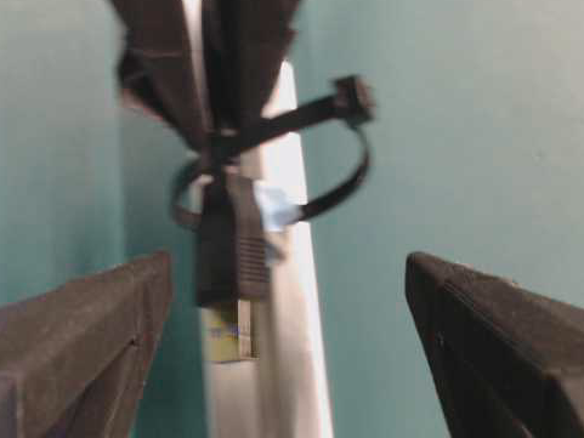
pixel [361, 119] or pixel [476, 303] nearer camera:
pixel [476, 303]
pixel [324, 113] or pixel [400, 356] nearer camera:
pixel [324, 113]
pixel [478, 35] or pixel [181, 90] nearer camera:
pixel [181, 90]
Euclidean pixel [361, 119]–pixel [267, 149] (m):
0.069
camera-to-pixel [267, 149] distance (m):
0.203
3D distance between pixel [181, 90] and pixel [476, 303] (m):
0.077
